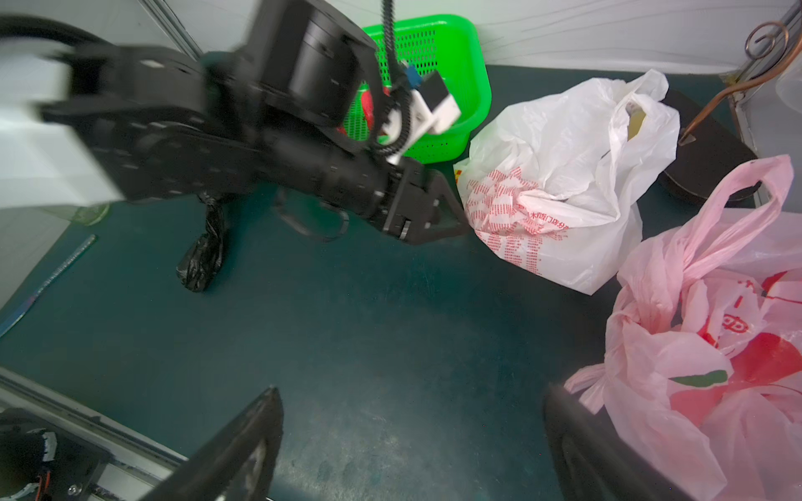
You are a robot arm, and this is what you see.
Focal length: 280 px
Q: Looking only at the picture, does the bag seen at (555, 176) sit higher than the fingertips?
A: Yes.
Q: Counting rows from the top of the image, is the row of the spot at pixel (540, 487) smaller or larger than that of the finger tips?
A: The row number is larger for the spot at pixel (540, 487).
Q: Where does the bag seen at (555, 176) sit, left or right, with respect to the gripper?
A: From what I can see, right.
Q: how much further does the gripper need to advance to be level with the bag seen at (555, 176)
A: Approx. 29.9cm.
